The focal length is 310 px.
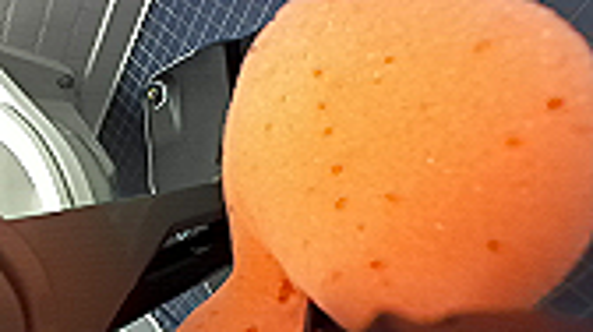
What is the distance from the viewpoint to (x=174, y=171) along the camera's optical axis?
0.62m

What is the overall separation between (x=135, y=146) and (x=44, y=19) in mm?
426

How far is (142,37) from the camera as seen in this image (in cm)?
101.2

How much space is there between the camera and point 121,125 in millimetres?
1086

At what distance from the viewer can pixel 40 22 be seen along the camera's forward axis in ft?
2.74

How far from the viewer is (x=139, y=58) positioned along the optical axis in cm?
102.7

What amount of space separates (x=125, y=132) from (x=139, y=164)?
12.8 centimetres

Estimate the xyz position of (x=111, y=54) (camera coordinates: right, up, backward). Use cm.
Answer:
(-58.5, 37.7, -101.4)

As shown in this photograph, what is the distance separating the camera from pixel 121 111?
1080 mm

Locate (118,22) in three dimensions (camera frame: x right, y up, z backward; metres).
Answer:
(-0.534, 0.459, -0.963)

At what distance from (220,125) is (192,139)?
7.5 cm

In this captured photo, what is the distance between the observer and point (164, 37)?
0.97m

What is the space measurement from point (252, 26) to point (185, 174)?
1.520 ft

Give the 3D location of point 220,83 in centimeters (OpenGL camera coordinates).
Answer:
(-12.2, 15.5, -55.6)

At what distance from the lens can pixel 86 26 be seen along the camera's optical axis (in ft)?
3.05

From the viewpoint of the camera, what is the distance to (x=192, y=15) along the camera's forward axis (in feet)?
3.01

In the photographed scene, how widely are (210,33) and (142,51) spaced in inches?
11.11

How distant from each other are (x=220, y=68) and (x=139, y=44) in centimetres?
64.4
